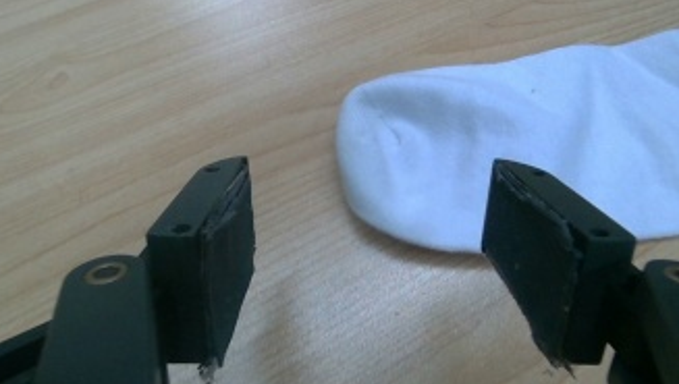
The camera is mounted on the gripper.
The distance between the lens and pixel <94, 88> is 17.5 centimetres.
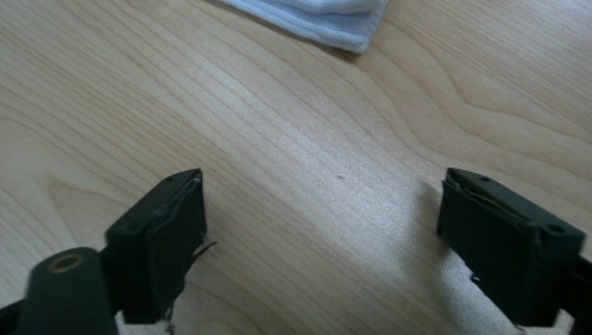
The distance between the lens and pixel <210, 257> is 10.6 centimetres.
